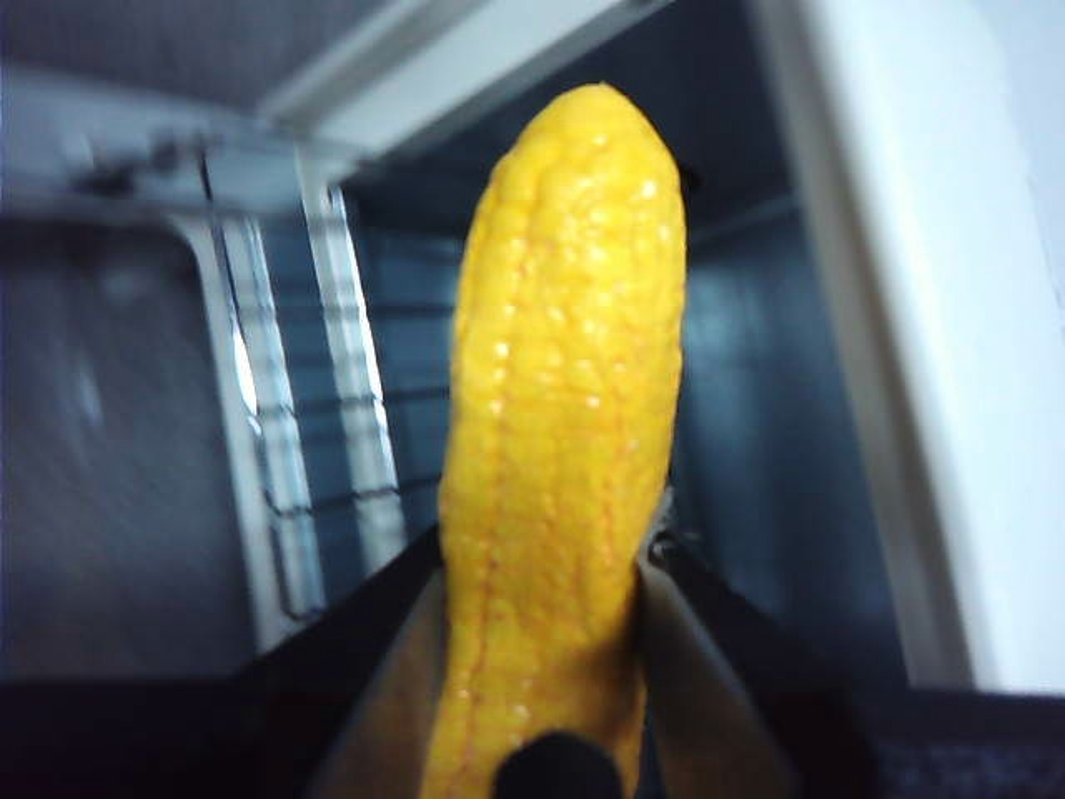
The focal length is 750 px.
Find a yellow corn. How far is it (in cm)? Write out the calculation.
Location: (571, 290)
Edges: (533, 735), (590, 85)
Span in the image = sqrt((590 - 533)^2 + (735 - 85)^2) = 652 px
True span ≈ 9.4 cm
Depth = focal length * true span / span in the image = 750 * 9.4 / 652 = 10.8 cm
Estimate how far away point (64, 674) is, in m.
0.191
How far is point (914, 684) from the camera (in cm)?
13.8
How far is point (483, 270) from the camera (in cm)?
10.5
